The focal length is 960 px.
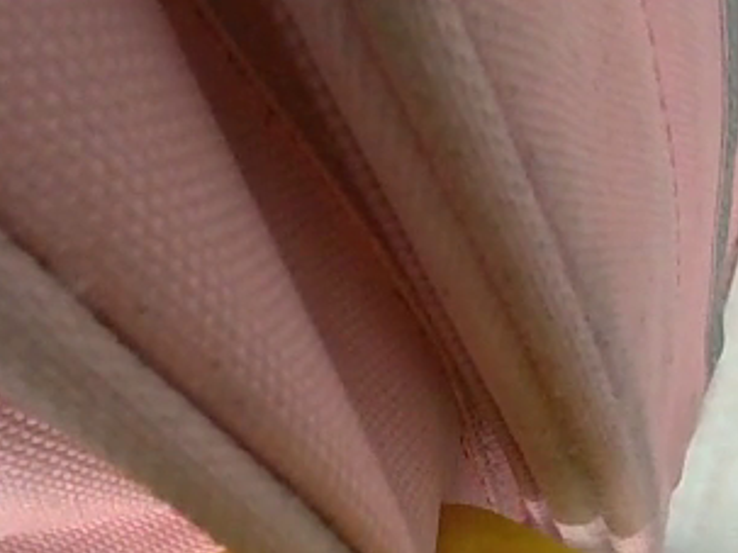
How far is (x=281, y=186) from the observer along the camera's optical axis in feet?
0.212

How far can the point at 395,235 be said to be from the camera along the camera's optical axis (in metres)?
0.070

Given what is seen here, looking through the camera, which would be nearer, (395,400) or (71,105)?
(71,105)

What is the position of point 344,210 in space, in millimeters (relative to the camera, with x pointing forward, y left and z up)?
(69, 2, 5)

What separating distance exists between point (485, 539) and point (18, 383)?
46 mm

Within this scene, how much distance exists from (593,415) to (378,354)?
20 mm

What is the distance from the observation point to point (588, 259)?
74 mm

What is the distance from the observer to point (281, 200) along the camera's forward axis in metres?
0.064

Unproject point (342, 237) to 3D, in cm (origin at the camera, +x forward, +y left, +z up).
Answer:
(6.9, 0.2, 0.3)

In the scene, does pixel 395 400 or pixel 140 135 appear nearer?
pixel 140 135

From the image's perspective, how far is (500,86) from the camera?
2.48 inches

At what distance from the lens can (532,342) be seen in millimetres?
74

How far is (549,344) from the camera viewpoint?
7.4 centimetres

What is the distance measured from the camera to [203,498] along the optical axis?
2.25 inches

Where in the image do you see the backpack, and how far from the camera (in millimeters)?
(108,57), 50 millimeters
